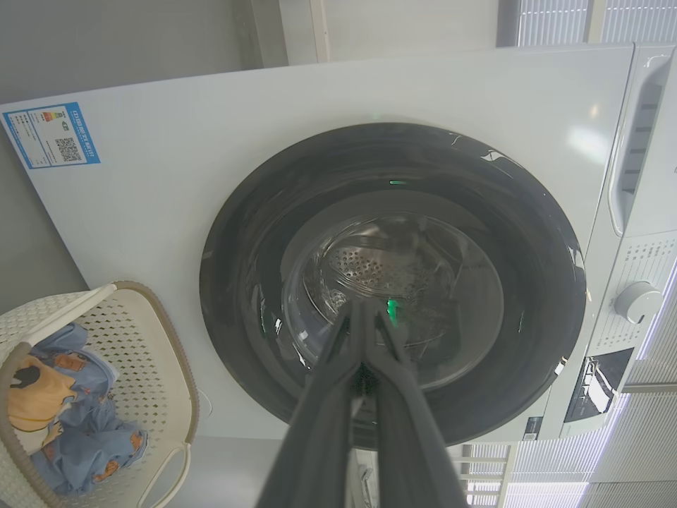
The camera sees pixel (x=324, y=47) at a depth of 1153 mm.
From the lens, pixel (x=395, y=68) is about 347 mm away.
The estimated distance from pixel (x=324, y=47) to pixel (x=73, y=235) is 980 mm.
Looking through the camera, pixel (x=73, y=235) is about 474 mm away.
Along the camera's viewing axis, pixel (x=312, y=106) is 370 mm out.
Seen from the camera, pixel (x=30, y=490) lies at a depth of 330 mm.
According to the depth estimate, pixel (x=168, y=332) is 514 mm from the camera.
